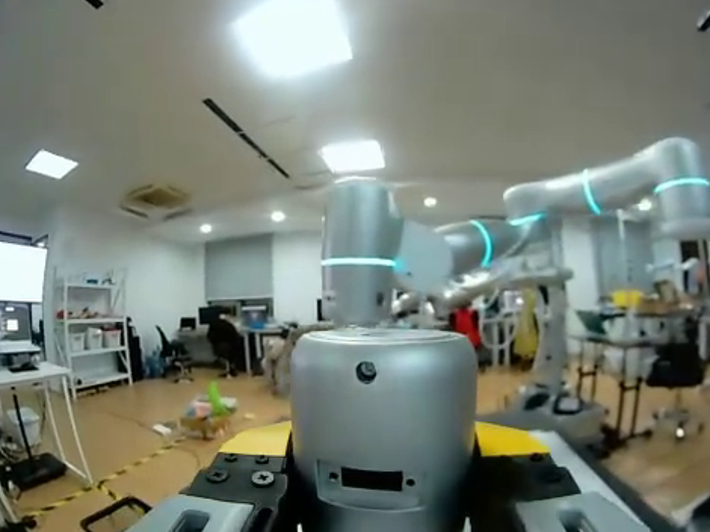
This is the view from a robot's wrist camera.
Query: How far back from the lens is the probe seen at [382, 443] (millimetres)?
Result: About 64 mm.
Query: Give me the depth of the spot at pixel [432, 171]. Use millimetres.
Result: Approximately 3685 mm.
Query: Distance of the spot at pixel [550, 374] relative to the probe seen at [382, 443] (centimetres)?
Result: ~234.2 cm
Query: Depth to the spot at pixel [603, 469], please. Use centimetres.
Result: It's 30.8 cm away.
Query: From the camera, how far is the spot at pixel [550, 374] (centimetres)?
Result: That's 184.2 cm.
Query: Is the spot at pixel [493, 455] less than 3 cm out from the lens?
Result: nope
